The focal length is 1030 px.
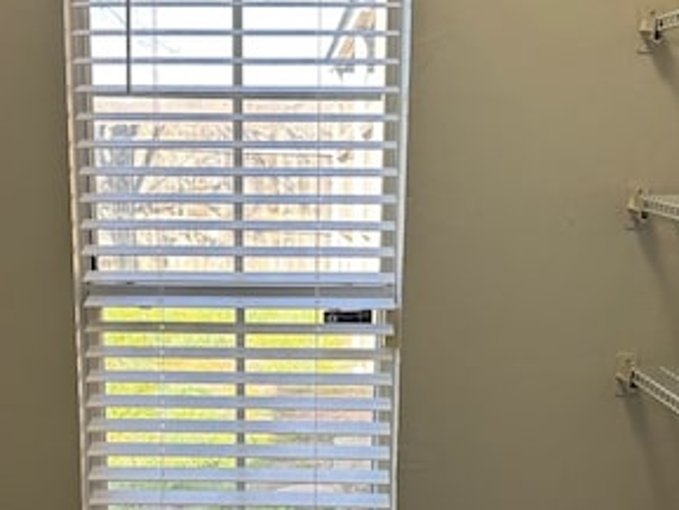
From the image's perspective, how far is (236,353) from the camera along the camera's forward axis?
79.0 inches

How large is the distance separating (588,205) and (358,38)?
534mm

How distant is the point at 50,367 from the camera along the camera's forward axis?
1.93m

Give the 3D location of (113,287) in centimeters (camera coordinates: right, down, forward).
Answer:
(-45, 7, 201)

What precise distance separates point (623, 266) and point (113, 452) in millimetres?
1056

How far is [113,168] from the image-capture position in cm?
196

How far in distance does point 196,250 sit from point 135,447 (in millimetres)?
416

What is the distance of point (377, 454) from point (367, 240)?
0.43 metres

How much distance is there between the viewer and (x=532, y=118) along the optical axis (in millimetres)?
1958

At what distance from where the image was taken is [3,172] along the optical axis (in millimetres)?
1887

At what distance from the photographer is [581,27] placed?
1.95 m

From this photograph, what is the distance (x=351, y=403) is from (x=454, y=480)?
0.25 m

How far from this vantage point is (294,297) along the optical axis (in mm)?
2023

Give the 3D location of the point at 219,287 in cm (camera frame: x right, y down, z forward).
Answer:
(-24, 7, 202)

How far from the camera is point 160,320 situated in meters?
2.01

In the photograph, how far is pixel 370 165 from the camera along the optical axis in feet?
6.67

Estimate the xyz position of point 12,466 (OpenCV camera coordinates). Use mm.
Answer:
(-639, 412, 1943)

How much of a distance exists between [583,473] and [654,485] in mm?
143
